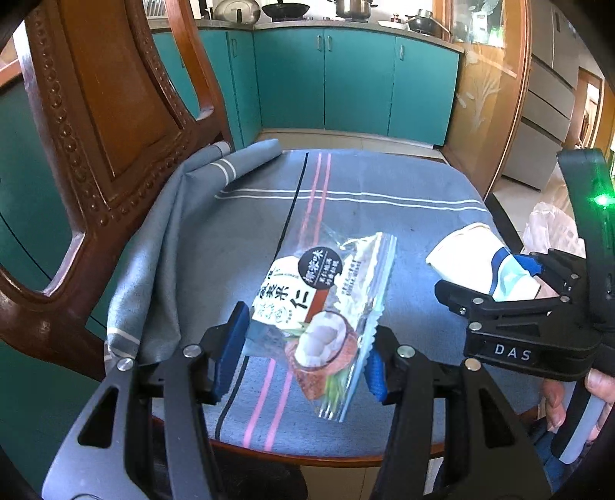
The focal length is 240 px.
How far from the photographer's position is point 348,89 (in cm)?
117.4

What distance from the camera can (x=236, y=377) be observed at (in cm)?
14.7

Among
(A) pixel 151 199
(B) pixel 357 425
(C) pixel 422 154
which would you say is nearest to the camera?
(B) pixel 357 425

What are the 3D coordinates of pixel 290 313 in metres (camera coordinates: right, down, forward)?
(-0.003, 0.028, 0.097)

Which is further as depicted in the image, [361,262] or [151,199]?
[151,199]

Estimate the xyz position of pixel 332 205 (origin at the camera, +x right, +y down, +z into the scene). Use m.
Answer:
(0.041, -0.049, 0.270)

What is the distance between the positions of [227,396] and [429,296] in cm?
18.1

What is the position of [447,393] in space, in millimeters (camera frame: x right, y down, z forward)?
(52, 51, 58)

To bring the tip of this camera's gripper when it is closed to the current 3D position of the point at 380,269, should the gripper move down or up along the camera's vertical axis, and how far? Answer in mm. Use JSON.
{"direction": "up", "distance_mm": 25}

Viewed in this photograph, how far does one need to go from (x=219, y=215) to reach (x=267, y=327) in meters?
0.20

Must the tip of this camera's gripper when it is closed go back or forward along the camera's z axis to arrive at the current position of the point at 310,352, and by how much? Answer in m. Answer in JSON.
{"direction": "back", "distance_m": 0.045}

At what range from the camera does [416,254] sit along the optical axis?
0.21 meters

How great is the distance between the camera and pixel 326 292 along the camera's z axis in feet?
0.32

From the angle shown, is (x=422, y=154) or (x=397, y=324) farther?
(x=422, y=154)

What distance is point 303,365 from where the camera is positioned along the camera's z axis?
0.279ft

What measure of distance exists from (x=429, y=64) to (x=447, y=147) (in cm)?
58.3

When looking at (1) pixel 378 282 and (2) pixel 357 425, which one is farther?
(2) pixel 357 425

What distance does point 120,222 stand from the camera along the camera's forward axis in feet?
0.52

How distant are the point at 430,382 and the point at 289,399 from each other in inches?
4.27

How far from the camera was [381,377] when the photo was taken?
69 mm

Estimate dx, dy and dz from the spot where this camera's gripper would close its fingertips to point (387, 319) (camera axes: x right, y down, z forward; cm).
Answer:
(7.1, 2.2, 4.2)

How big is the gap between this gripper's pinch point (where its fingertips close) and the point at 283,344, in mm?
38

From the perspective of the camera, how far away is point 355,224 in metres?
0.25

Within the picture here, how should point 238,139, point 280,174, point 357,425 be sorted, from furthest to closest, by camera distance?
point 238,139 > point 280,174 > point 357,425

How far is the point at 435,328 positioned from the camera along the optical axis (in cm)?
16.0

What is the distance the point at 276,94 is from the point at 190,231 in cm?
138.5

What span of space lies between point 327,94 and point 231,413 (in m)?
1.54
